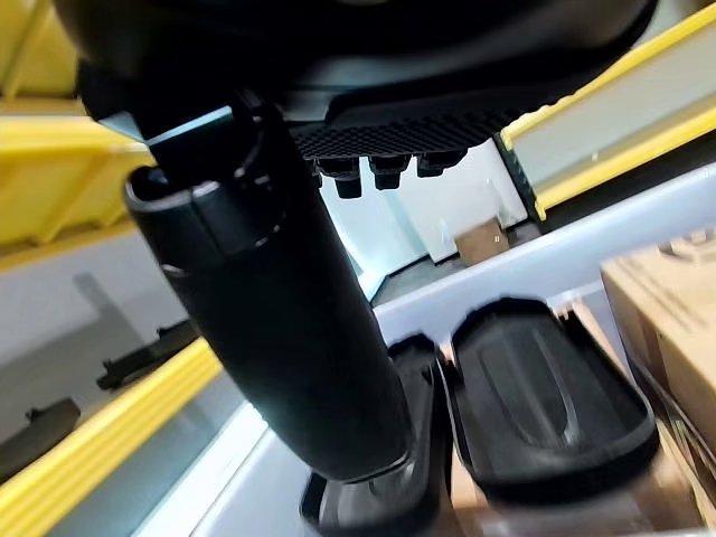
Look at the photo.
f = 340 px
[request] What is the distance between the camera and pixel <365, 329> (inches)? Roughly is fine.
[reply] 3 inches
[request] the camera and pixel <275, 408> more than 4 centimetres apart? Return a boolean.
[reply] true
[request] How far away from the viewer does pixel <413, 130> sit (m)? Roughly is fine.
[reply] 0.07 metres
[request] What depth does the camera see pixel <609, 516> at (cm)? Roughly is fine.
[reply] 21 centimetres
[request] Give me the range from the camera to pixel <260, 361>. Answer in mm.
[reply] 67 millimetres
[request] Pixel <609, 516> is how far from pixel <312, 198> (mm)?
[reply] 272 millimetres
